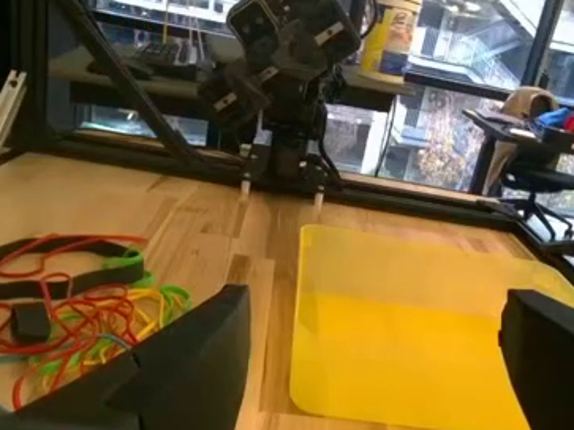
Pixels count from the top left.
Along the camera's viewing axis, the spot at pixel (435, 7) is 346.4 cm out.
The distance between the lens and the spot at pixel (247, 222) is 63.7 cm.
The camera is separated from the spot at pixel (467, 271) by 48.6 cm.
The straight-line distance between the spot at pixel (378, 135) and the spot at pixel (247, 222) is 311.1 cm.
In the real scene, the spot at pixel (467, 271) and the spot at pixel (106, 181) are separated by 46.6 cm, point to point.
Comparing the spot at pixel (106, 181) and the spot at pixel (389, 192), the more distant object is the spot at pixel (389, 192).
